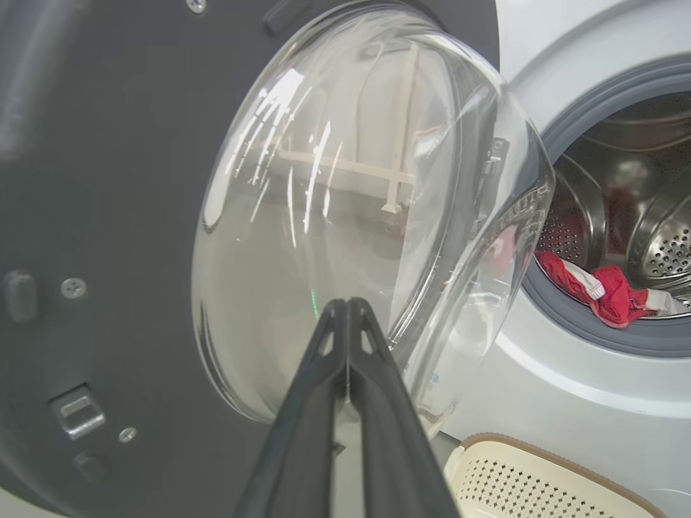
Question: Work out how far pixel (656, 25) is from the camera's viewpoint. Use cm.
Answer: 33.6

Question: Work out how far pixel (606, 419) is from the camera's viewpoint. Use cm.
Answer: 47.1

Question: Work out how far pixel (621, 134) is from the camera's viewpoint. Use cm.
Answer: 65.2

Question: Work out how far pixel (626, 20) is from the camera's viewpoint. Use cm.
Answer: 34.6

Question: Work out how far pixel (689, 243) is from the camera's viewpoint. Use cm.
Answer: 66.1

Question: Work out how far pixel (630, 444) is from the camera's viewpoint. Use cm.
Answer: 46.3

